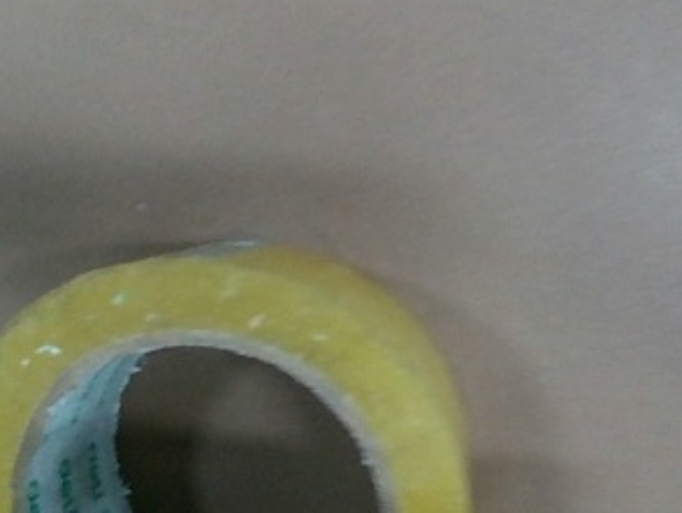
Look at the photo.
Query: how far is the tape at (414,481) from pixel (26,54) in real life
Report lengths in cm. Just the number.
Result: 14.0
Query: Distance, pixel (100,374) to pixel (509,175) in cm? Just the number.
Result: 10.6
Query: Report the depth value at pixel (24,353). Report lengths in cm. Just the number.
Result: 19.3
